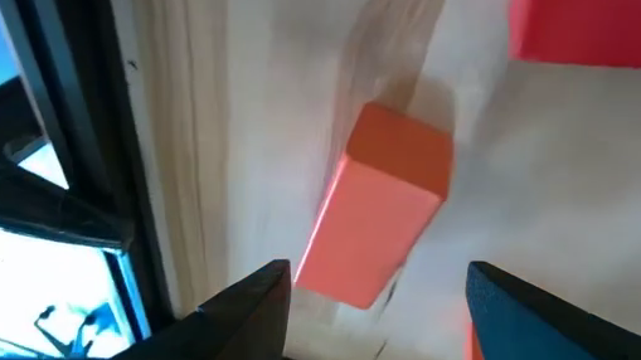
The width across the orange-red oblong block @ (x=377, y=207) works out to 27mm.
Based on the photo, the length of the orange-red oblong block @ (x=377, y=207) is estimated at 65mm.
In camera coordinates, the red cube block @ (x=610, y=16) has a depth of 69mm.
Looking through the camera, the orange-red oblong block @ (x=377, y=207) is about 107mm away.
